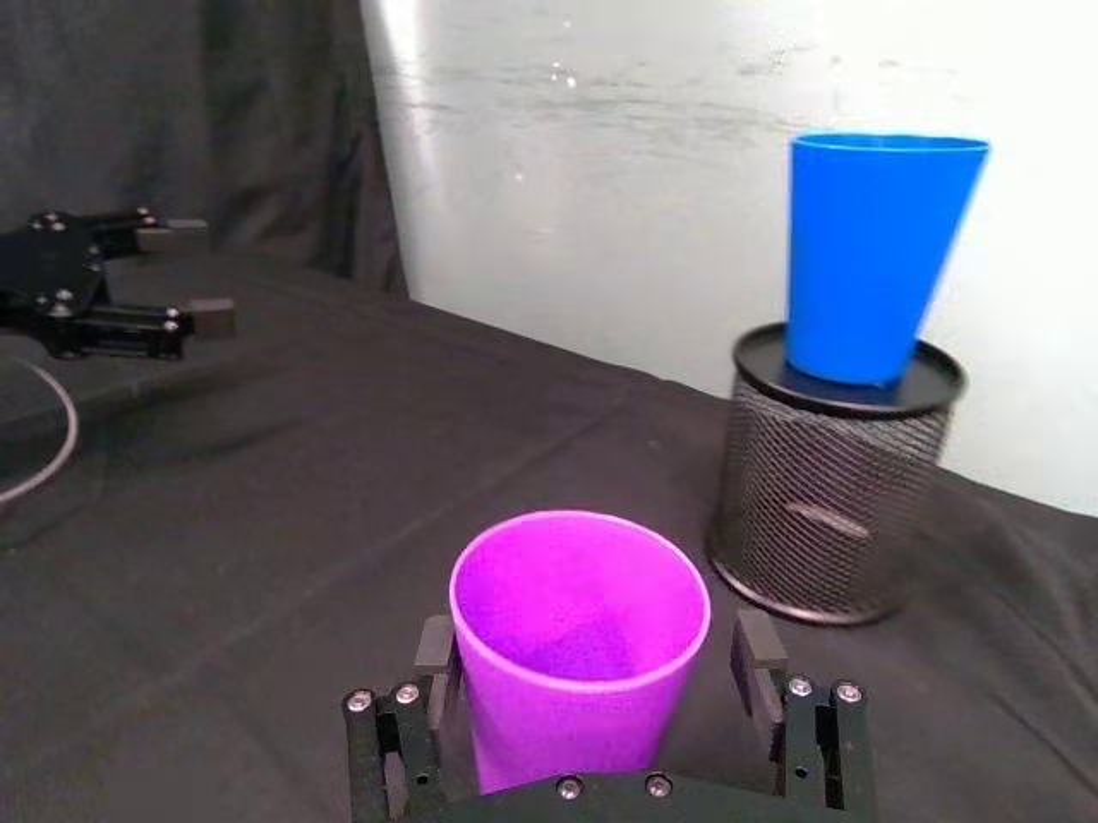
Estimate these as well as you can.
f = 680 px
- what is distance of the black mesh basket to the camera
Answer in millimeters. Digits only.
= 243
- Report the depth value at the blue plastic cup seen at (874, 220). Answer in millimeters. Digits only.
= 215
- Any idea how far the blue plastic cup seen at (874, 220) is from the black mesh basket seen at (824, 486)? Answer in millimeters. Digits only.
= 92
